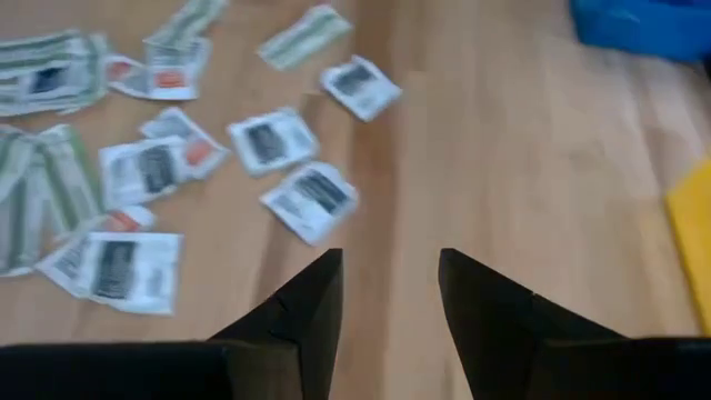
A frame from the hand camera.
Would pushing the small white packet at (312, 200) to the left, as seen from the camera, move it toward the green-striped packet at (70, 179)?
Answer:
yes
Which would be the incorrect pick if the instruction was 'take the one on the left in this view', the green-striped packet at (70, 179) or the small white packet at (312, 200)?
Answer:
the small white packet
